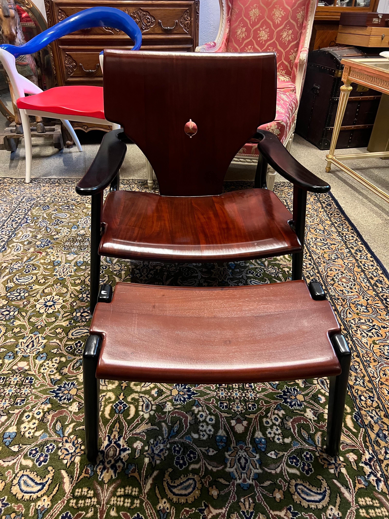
[request] Estimate the chair backrest located at (x=184, y=99)'s real width, not how big it looks in the image. No need to be exact.
[reply] about 0.5 meters
[request] whats closer to the camera the wooden storage box located at (x=329, y=100) or the black chair leg located at (x=92, y=395)
[reply] the black chair leg
[request] From end to end, how long is the wooden footstool located at (x=216, y=342)? No need to be exact.
[reply] about 0.6 meters
[request] What distance is the drawer located at (x=89, y=61) from the camera at? No need to be exact.
[reply] about 2.6 meters
